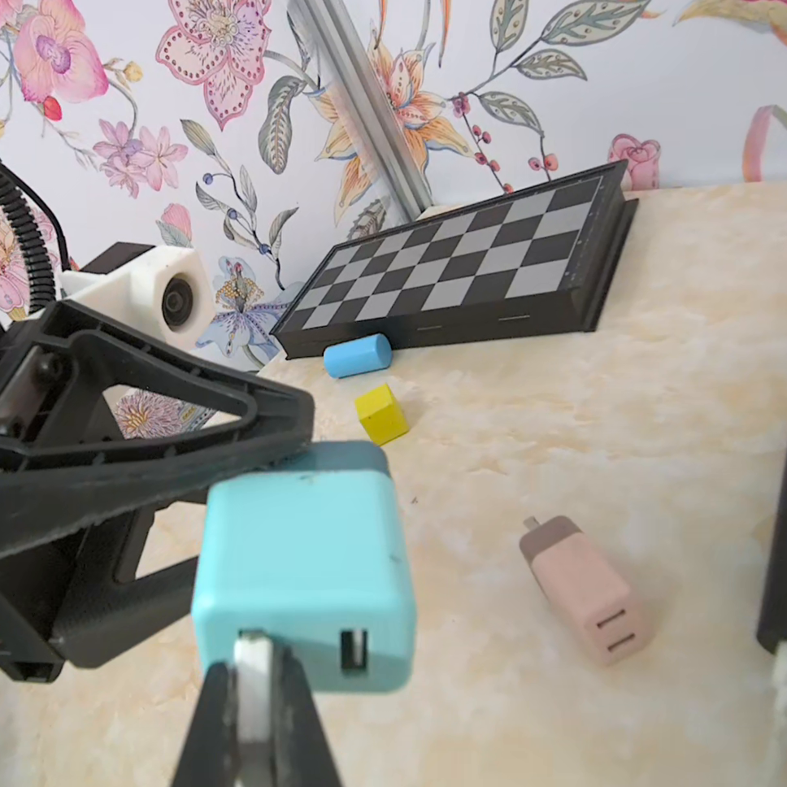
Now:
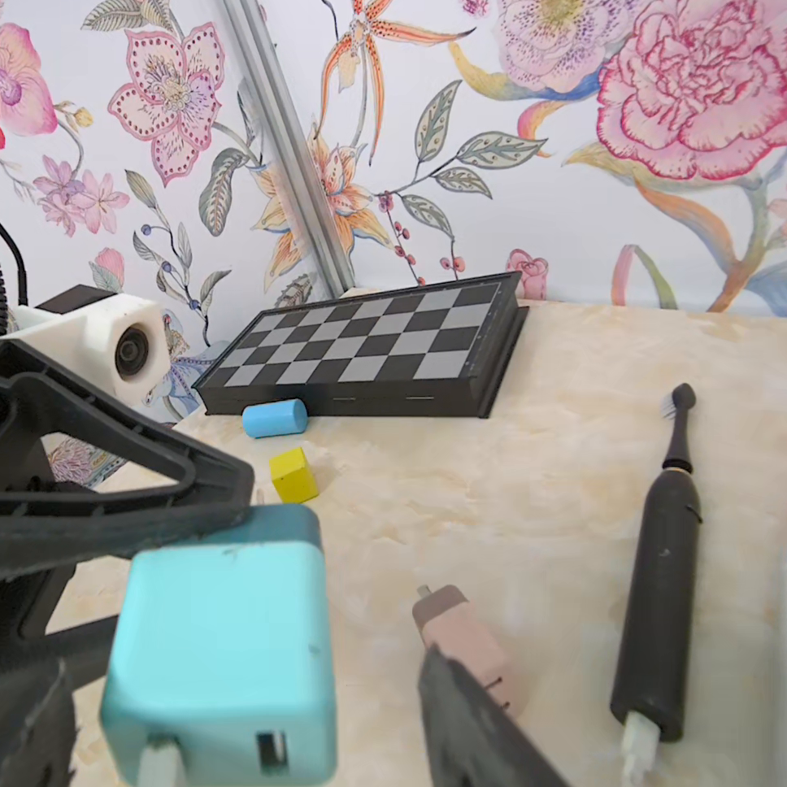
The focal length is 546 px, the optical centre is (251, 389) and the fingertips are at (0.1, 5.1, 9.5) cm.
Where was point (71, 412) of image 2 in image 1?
[129, 363]
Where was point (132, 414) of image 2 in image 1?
[189, 358]
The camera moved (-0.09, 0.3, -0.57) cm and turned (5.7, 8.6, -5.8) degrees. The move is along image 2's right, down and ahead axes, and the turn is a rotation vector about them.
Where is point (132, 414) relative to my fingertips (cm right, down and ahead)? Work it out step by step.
Match in image 1: (189, 358)
Lens distortion: small, but non-square pixels can throw off triangulation
Depth by eye ≈ 13.8 cm
Right of the camera = (x - centre x) × depth / focal length = (132 - 251) × 13.8 / 546 = -3.0 cm
Down from the camera = (y - centre y) × depth / focal length = (414 - 389) × 13.8 / 546 = 0.6 cm
Offset = (right, down, depth) - fingertips = (-3.0, 0.6, 13.8) - (0.1, 5.1, 9.5) = (-3.1, -4.5, 4.3) cm
Is that point where the fingertips would close? no
